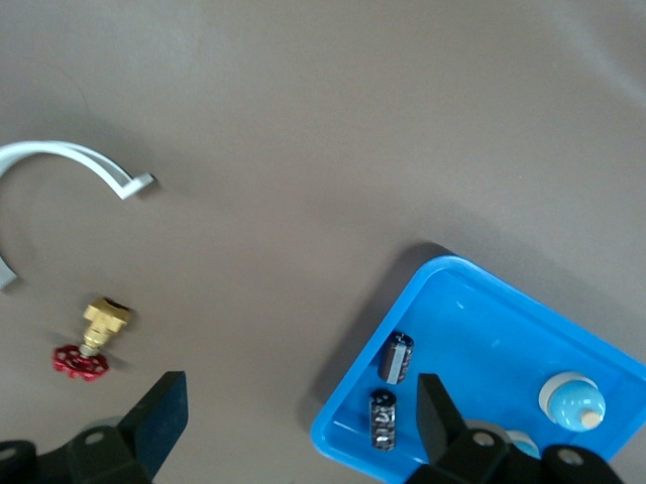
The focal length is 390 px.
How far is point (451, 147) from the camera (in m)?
0.37
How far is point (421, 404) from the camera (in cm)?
14.2
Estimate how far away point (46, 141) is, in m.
0.35
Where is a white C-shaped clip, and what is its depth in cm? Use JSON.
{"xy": [117, 178], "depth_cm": 34.6}
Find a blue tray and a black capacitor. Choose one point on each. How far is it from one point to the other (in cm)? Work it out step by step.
Blue tray: at (492, 342), depth ≈ 43.1 cm
Black capacitor: at (382, 400), depth ≈ 42.1 cm
Offset in the image plane ≈ 13.7 cm
Depth offset = 43.1 − 42.1 = 1.0 cm
Distance = √(offset in the image plane² + depth offset²) = √(13.7² + 1.0²) = 13.7 cm
